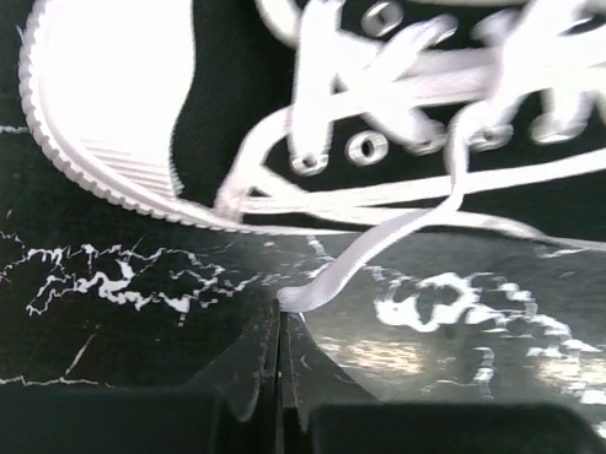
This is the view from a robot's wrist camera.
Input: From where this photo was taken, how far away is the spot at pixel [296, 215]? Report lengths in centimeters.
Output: Depth: 13.8 cm.
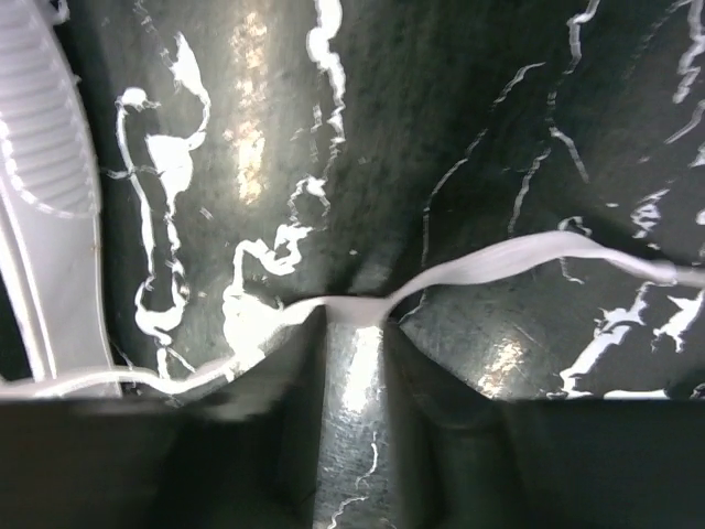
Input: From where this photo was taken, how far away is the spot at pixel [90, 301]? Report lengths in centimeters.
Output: Depth: 15.5 cm.
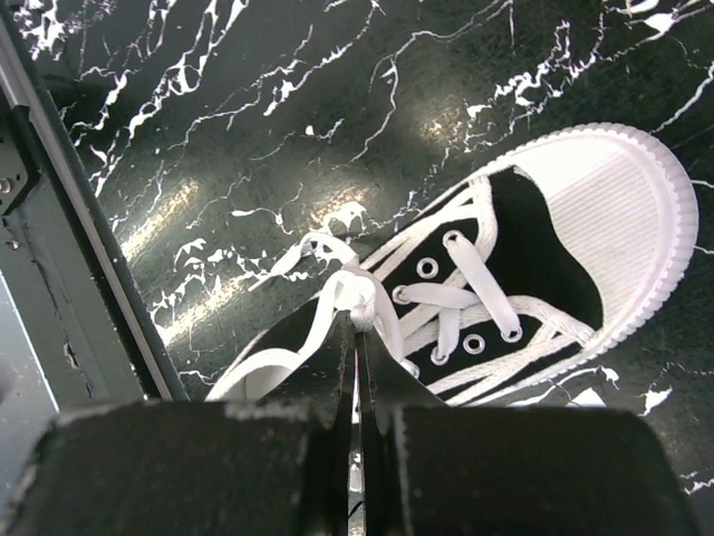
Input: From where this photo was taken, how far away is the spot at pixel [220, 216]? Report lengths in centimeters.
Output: Depth: 29.9 cm.
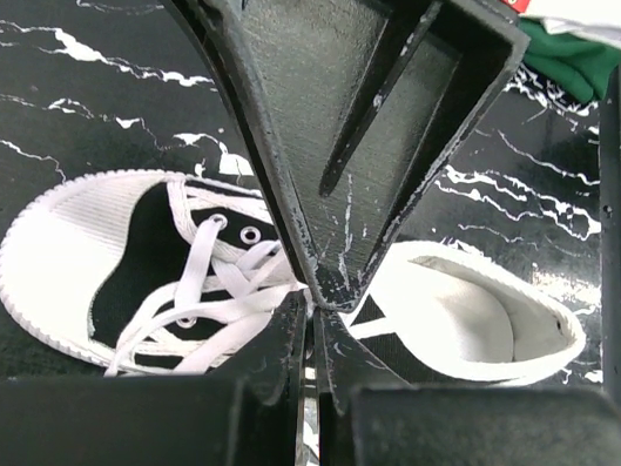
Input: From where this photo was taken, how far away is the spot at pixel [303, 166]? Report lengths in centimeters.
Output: Depth: 10.5 cm.
